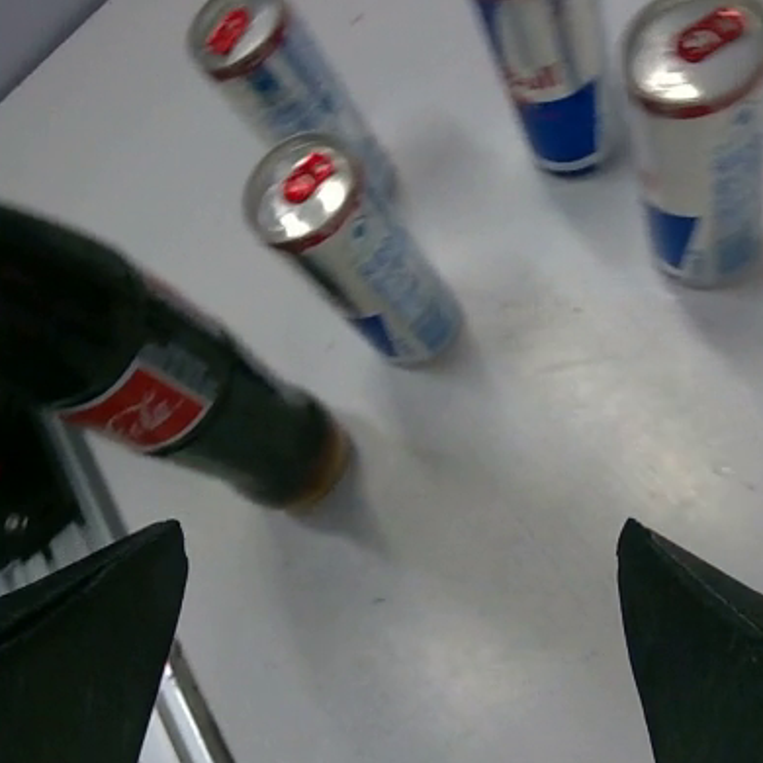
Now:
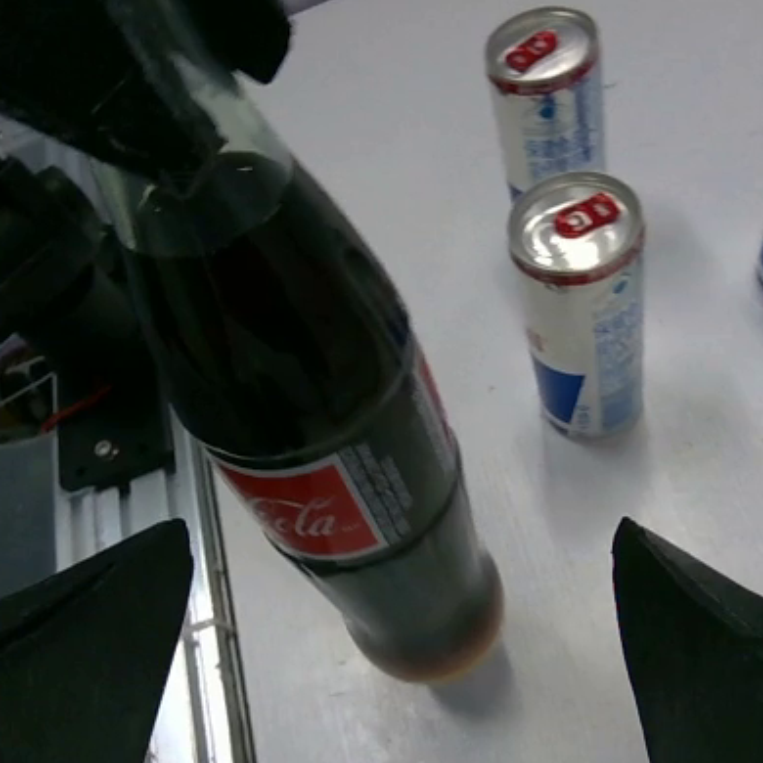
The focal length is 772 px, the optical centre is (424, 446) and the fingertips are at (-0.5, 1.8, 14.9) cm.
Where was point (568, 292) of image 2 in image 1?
[315, 253]
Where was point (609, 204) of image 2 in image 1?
[324, 159]
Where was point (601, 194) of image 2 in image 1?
[314, 153]
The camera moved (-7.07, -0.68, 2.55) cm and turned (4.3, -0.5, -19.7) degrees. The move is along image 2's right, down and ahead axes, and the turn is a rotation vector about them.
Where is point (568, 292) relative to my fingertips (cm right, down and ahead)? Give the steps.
Match in image 1: (315, 253)
Lens distortion: small
With the camera's turn undone = (315, 253) rotated by (-4.3, 0.5, 19.7) degrees = (384, 289)
Shift in x = 384 - 568 = -184 px
Pixels from centre = 384 - 424 = -40 px
Depth = (focal length * move right - pixels from centre * move ahead) / shift = (772 * (-7.07) - (-40) * 2.55) / (-184) = (-5458.04 - (-102)) / (-184) = -5356.04 / (-184) = 29.1 cm
Right of the camera = (x - centre x) * depth / focal length = (568 - 424) * 29.1 / 772 = 5.4 cm
Down from the camera = (y - centre y) * depth / focal length = (292 - 446) * 29.1 / 772 = -5.8 cm
Offset = (right, down, depth) - fingertips = (5.4, -5.8, 29.1) - (-0.5, 1.8, 14.9) = (5.9, -7.6, 14.2) cm
If I closed now, would that point be between the fingertips? no
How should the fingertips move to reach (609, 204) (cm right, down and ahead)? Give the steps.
Match in image 1: (324, 159)
Lens distortion: small
With the camera's turn undone = (324, 159) rotated by (-4.3, 0.5, 19.7) degrees = (423, 207)
Shift in x = 423 - 609 = -186 px
Pixels from centre = 423 - 424 = -1 px
Depth = (focal length * move right - pixels from centre * move ahead) / shift = (772 * (-7.07) - (-1) * 2.55) / (-186) = (-5458.04 - (-2.55)) / (-186) = -5455.49 / (-186) = 29.3 cm
Right of the camera = (x - centre x) * depth / focal length = (609 - 424) * 29.3 / 772 = 7.0 cm
Down from the camera = (y - centre y) * depth / focal length = (204 - 446) * 29.3 / 772 = -9.2 cm
Offset = (right, down, depth) - fingertips = (7.0, -9.2, 29.3) - (-0.5, 1.8, 14.9) = (7.5, -11.0, 14.4) cm
If I closed now, would that point be between the fingertips? no
